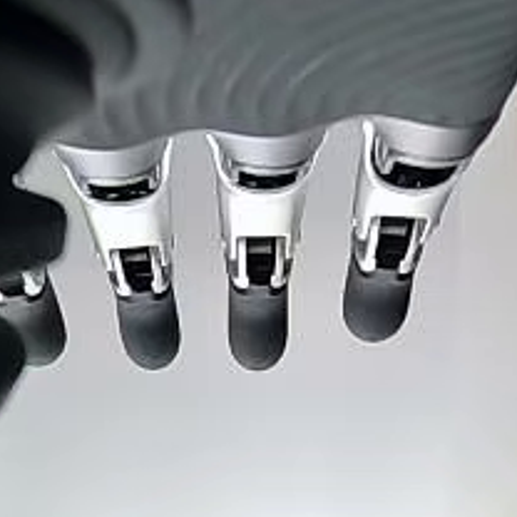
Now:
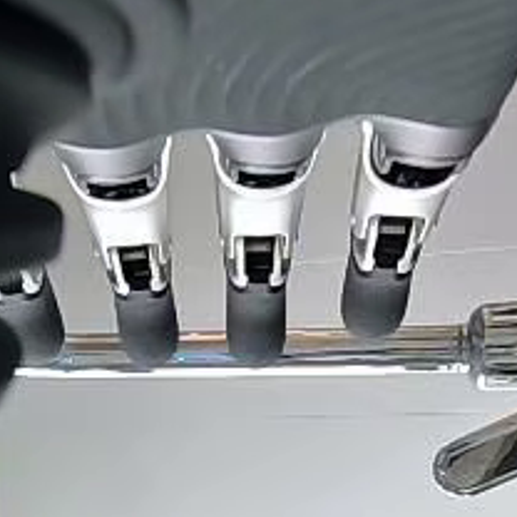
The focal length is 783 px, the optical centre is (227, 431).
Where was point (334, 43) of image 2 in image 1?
on the gripper
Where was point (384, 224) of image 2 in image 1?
on the gripper
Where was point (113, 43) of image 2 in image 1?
on the gripper
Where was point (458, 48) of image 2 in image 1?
on the gripper
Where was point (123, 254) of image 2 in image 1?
on the gripper
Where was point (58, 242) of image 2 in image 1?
on the gripper
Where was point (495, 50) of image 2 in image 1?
on the gripper
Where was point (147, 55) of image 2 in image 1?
on the gripper
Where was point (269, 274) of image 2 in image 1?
on the gripper
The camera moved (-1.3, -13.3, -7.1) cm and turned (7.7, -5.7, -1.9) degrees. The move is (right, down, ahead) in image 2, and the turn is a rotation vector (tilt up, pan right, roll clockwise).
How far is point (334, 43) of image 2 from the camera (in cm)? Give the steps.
Match in image 1: it moves with the camera, so can't triangulate
Depth by eye ≈ 8.6 cm
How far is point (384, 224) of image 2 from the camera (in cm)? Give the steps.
Match in image 1: it moves with the camera, so can't triangulate
Depth by eye ≈ 15.1 cm
